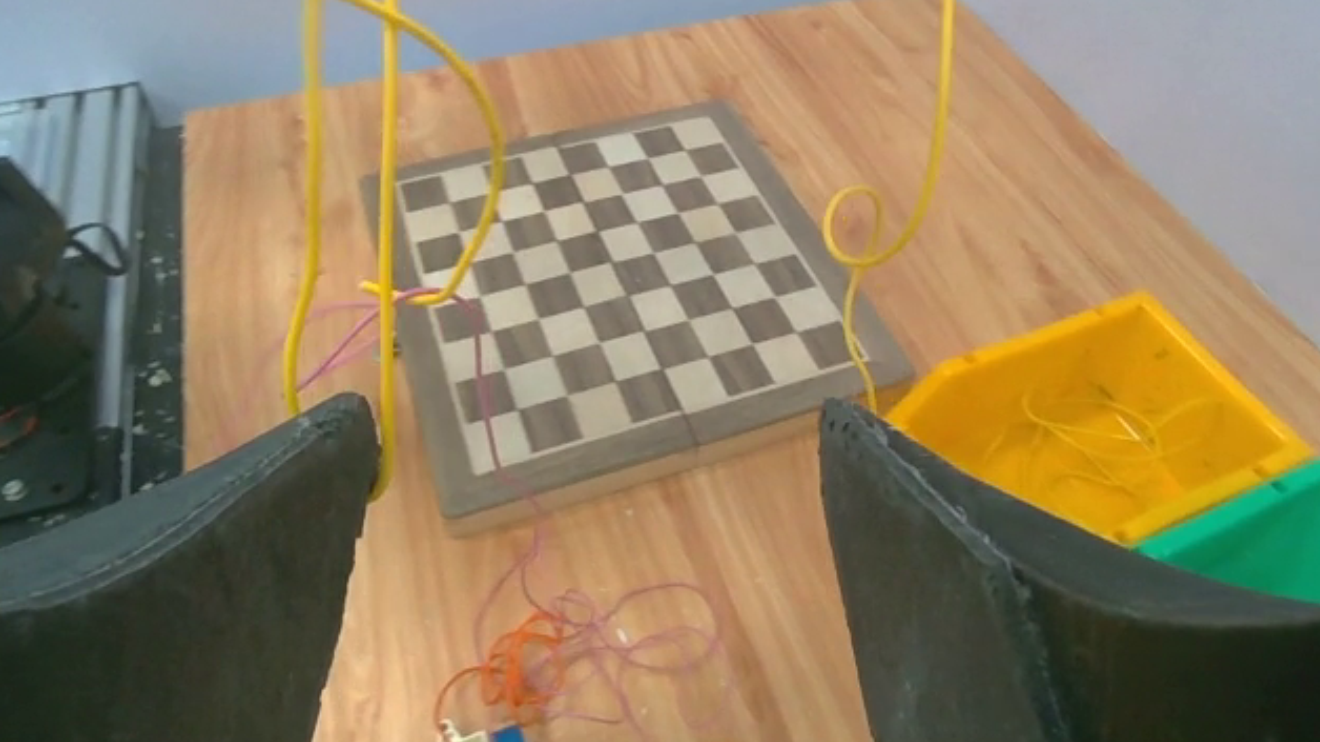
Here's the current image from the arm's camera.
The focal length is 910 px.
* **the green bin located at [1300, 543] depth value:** 452 millimetres
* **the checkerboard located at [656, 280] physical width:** 284 millimetres
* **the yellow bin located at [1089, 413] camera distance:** 546 millimetres
